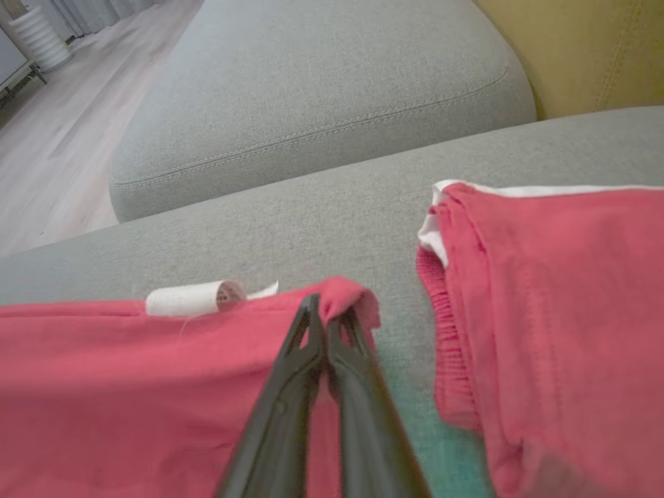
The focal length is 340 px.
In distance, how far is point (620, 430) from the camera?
3.49 inches

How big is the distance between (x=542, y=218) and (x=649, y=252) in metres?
0.038

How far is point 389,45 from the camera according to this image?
1.343 feet

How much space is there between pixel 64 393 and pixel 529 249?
19.2 cm

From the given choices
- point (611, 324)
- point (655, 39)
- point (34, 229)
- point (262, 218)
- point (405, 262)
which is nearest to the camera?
point (611, 324)

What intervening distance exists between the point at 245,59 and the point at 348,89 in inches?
7.25

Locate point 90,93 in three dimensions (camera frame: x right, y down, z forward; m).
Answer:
(-1.325, -0.857, 1.855)

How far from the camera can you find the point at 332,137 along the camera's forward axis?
38.0 cm

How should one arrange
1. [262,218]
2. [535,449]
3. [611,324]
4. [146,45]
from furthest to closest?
1. [146,45]
2. [262,218]
3. [611,324]
4. [535,449]

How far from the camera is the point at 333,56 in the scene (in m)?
0.422

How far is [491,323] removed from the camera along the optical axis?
0.363ft

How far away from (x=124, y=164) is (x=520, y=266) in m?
0.476

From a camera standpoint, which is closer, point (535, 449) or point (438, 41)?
point (535, 449)

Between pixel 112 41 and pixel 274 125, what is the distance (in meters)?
2.986

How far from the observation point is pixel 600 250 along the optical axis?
0.419 ft

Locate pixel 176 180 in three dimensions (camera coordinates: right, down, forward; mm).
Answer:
(-189, -82, 413)

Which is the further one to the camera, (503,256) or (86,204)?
(86,204)

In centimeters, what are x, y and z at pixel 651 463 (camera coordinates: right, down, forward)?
(8.5, 5.7, 8.4)

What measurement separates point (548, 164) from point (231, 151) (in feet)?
1.030

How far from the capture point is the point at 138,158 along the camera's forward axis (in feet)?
1.412

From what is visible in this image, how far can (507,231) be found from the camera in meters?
0.133

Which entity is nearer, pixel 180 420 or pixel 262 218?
pixel 180 420

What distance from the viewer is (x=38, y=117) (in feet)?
6.115
